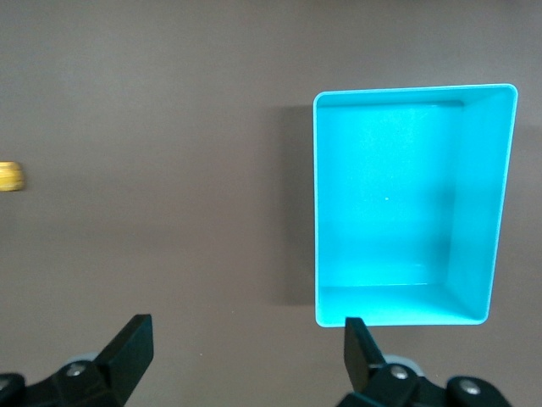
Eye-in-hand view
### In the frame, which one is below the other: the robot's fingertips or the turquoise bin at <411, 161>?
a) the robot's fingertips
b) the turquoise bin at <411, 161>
a) the robot's fingertips

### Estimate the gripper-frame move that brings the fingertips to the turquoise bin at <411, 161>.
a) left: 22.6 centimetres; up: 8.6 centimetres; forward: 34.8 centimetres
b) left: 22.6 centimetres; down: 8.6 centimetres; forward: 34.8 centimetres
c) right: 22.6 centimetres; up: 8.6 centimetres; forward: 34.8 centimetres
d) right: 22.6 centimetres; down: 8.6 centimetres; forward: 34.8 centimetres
c) right: 22.6 centimetres; up: 8.6 centimetres; forward: 34.8 centimetres

